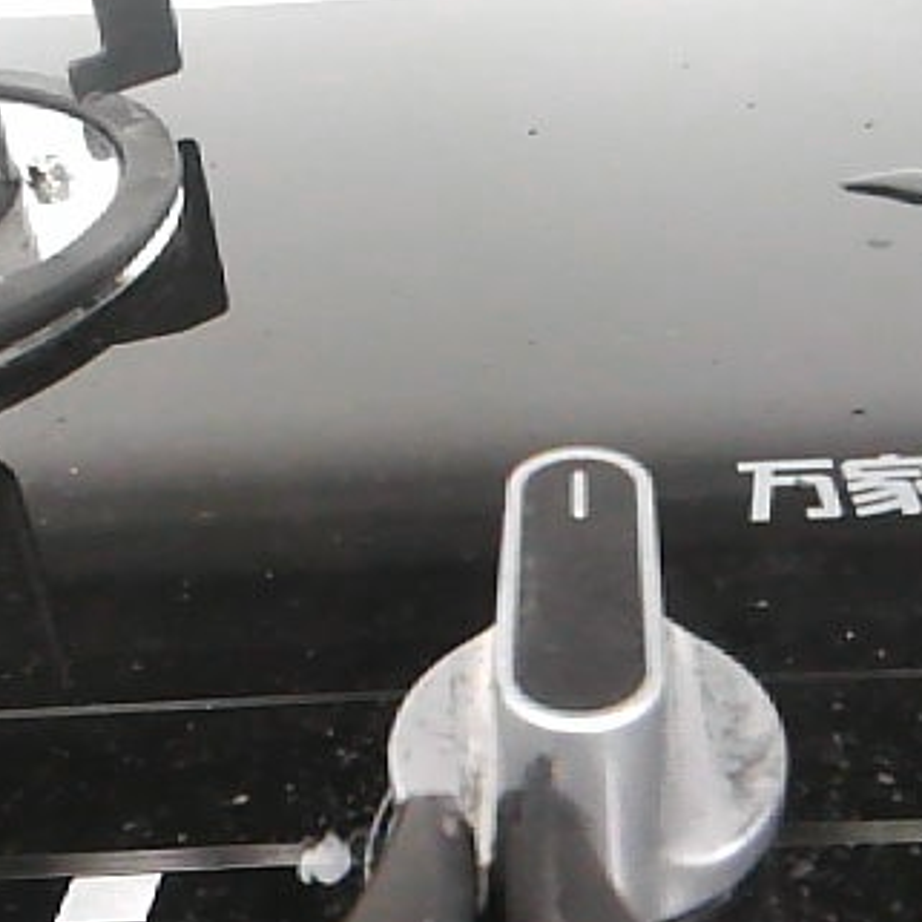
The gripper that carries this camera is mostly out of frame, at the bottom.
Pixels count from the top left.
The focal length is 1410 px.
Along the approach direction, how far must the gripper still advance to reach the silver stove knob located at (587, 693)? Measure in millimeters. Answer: The along-axis distance from the fingertips to the silver stove knob located at (587, 693) works out to 12 mm.
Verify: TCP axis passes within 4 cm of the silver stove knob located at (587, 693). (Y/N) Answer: Y
